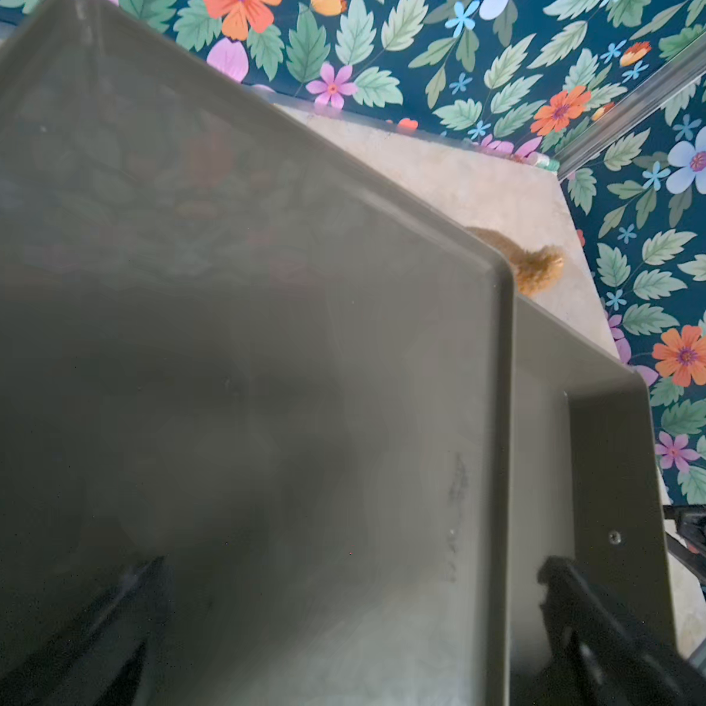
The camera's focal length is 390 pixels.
The alignment correction needed for the brown plush toy near <536, 268> in the tool frame is 135 millimetres to the right and 6 millimetres up.
The axial distance from the jaws to the brown plush toy near <536, 268> is 239 millimetres.
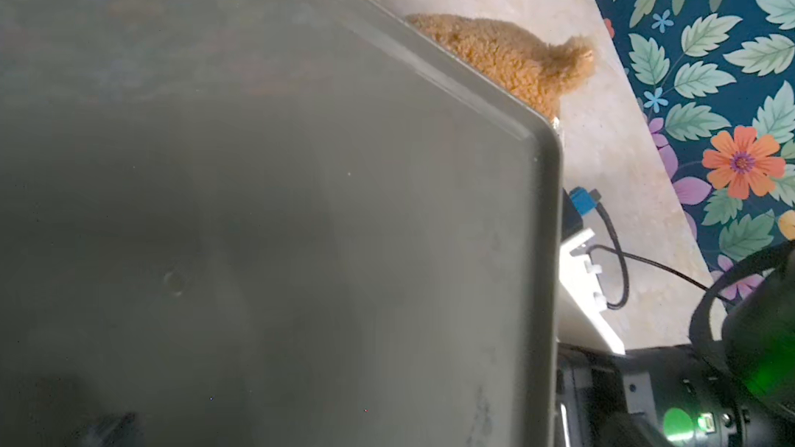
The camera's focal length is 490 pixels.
The axial distance from the jaws to the brown plush toy near <535, 69> is 255 millimetres.
